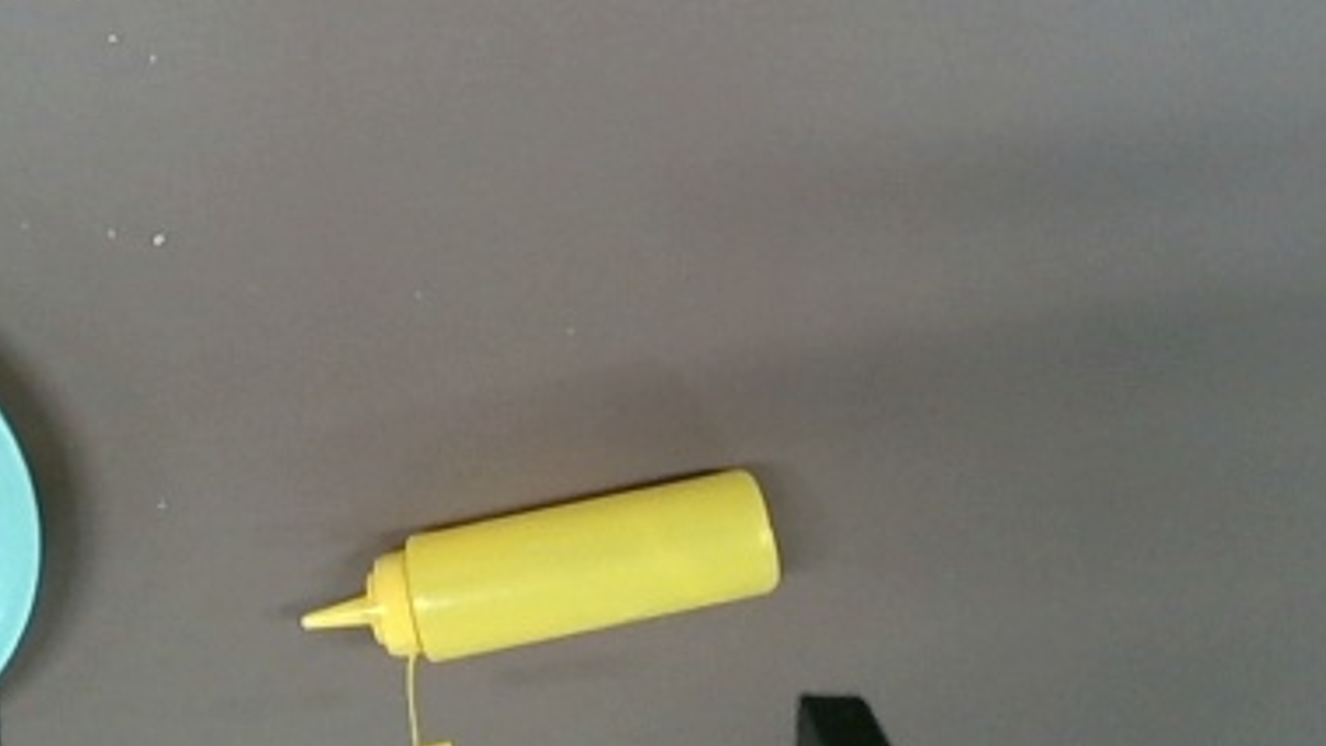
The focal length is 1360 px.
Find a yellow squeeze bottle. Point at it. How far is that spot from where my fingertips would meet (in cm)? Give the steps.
Where the fingertips would meet: at (413, 723), depth ≈ 16.4 cm
Yellow squeeze bottle: at (614, 558), depth ≈ 50.1 cm
Forward = object depth − fingertip depth = 50.1 − 16.4 = 33.7 cm
Right of the fingertips ≈ 5.2 cm
Down from the fingertips ≈ 6.2 cm
Distance = √(forward² + right² + down²) = √(33.7² + 5.2² + 6.2²) = 34.7 cm
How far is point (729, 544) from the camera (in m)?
0.500
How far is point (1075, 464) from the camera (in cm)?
54.0
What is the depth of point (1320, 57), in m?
0.513
